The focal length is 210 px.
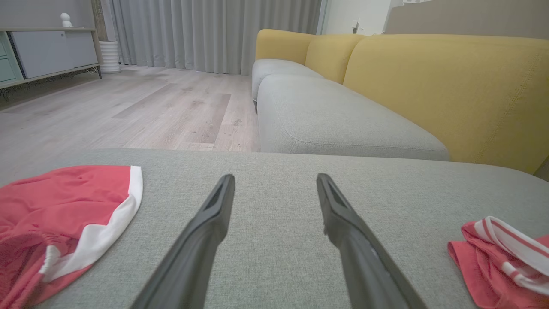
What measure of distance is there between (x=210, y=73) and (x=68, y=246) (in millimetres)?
3516

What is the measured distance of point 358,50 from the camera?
4.516 ft

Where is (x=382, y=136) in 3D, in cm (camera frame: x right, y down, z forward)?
(32.1, -8.2, 61.9)

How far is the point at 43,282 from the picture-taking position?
0.15m

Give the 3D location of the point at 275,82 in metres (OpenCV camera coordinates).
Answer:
(0.005, -0.465, 1.189)

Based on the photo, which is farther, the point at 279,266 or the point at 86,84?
the point at 86,84

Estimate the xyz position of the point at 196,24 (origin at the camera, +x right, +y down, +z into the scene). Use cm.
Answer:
(-114.1, -205.8, 302.5)

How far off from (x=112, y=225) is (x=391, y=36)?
1475 millimetres

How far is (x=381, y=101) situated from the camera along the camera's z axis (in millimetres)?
1089

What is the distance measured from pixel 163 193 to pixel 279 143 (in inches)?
16.00

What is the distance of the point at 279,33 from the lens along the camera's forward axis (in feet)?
8.16

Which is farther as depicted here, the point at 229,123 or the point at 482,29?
the point at 229,123

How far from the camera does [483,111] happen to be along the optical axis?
60.4 centimetres

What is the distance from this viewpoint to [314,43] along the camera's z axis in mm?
2285

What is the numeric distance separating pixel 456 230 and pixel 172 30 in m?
3.89

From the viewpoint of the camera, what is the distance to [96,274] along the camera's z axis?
16.9 centimetres

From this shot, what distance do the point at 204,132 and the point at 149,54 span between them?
2780mm

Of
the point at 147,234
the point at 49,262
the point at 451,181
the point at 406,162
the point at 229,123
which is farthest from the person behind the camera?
the point at 229,123

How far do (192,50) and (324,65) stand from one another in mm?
2313

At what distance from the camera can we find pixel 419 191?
1.042ft

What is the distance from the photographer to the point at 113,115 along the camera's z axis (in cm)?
143.0

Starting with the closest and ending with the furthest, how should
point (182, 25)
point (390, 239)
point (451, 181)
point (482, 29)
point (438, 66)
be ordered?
point (390, 239)
point (451, 181)
point (438, 66)
point (482, 29)
point (182, 25)

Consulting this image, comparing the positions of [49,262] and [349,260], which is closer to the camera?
[349,260]
